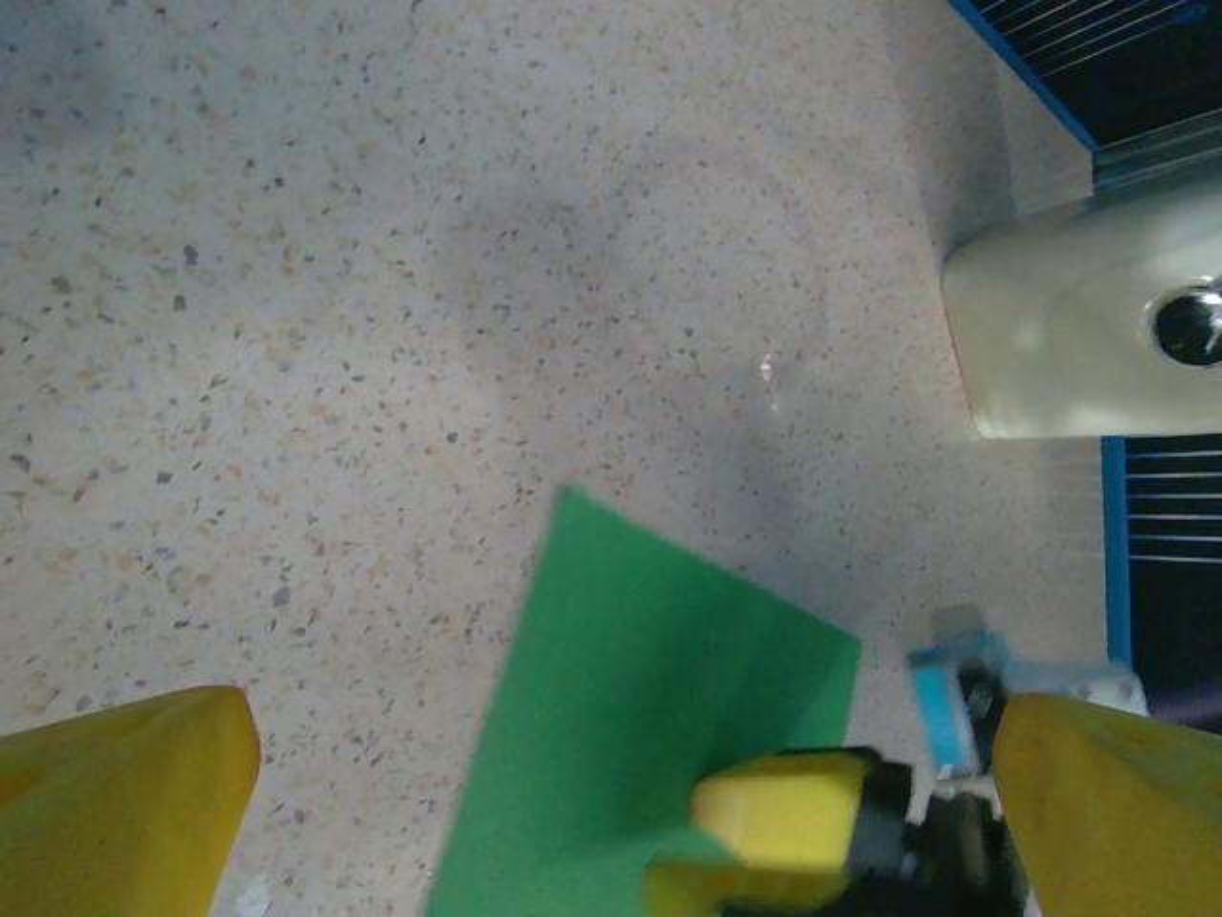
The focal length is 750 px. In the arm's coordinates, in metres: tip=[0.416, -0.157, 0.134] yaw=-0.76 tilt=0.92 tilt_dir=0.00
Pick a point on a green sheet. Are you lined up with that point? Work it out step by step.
Green sheet: pixel (655, 673)
Going straight down, the gripper lands at: (285, 633)
Error right in the picture: about 0.128 m
Error up in the picture: about -0.023 m
Picture right, in the arm's axes = (cos(yaw), sin(yaw)) = (cos(-0.76), sin(-0.76)) = (0.725, -0.689)
Picture up, in the arm's axes = (-sin(yaw), cos(yaw)) = (0.689, 0.725)
Move = error right * picture right + error up * picture up = 0.128 * (0.725, -0.689) + (-0.023) * (0.689, 0.725) = (0.077, -0.105) m
Goal = tip + move = (0.416, -0.157) + (0.077, -0.105) = (0.493, -0.262) m
Length of the move = sqrt(0.077^2 + (-0.105)^2) = 0.130 m
Lined up (within 0.02 m)? 0.130 >= 0.02, so no
